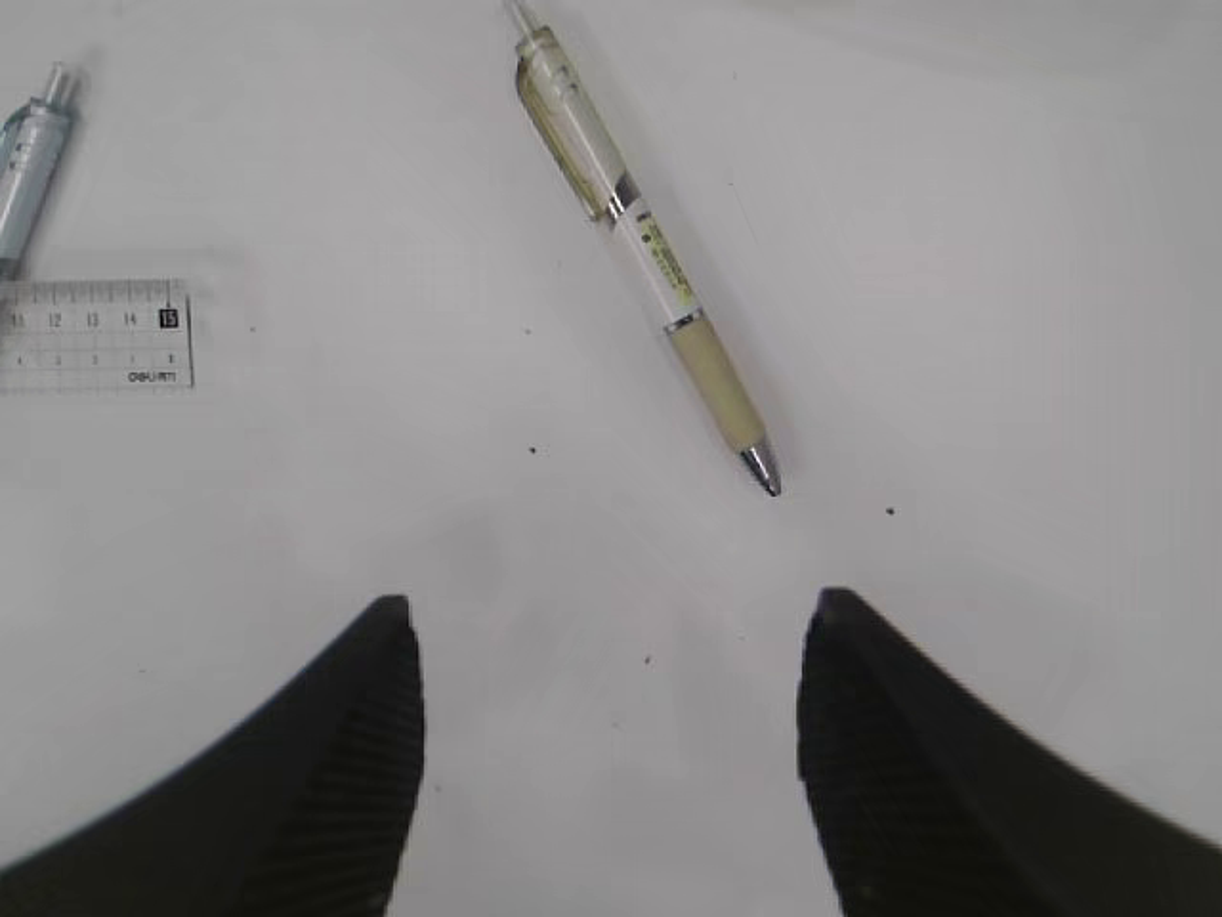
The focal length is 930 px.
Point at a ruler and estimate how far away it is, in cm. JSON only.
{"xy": [73, 335], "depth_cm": 24.8}
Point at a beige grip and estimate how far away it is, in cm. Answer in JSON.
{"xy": [697, 344], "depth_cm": 24.8}
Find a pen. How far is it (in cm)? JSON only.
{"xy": [554, 96], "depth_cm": 24.2}
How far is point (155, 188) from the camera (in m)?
0.25
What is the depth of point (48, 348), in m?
0.25
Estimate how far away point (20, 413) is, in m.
0.26
